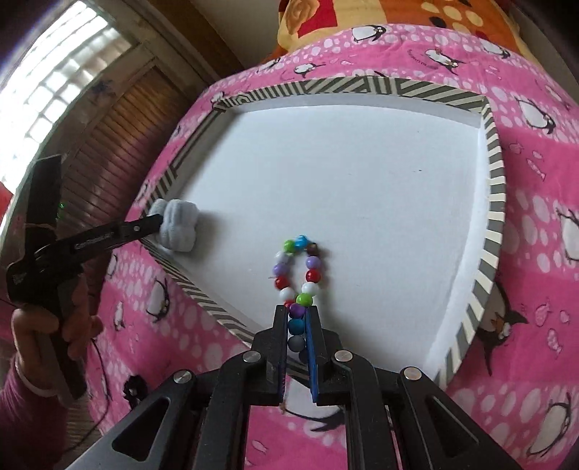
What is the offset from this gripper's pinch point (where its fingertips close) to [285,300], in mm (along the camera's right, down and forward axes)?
(-5, -8, 10)

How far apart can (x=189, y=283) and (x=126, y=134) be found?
19.47 inches

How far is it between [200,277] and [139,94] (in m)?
0.559

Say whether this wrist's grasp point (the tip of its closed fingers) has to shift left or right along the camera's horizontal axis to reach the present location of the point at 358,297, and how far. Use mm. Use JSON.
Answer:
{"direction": "right", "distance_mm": 38}

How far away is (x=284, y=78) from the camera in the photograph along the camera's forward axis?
0.825 ft

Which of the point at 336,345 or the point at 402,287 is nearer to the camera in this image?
the point at 336,345

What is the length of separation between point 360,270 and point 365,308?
0.023 m

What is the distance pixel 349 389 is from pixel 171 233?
199 millimetres

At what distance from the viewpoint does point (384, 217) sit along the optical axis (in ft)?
0.446

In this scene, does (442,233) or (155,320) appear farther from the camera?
(155,320)

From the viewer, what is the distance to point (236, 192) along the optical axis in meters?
0.208

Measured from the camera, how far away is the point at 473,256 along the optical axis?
101 mm

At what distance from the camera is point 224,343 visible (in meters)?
0.155

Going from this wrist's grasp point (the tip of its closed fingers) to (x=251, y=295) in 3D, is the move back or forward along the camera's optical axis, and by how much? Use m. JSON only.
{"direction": "forward", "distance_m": 0.029}

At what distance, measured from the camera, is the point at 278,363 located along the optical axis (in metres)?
0.076

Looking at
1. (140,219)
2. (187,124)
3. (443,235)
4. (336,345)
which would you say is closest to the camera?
(336,345)

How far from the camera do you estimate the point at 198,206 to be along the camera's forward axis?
23.0cm

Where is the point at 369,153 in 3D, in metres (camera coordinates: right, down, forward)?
(0.062, -0.083, 0.157)

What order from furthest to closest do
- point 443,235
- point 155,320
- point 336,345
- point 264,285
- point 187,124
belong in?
point 187,124
point 155,320
point 264,285
point 443,235
point 336,345

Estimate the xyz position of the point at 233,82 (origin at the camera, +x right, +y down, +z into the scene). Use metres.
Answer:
(-0.115, -0.344, 0.331)

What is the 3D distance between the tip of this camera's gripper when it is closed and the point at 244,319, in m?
0.043

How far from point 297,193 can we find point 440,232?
0.111 metres

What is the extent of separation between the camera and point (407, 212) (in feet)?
0.426

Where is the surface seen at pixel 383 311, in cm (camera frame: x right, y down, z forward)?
(5.2, 3.1, 11.7)

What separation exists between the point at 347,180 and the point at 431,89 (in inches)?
4.68

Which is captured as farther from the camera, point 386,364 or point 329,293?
point 329,293

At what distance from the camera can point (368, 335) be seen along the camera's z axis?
0.115 meters
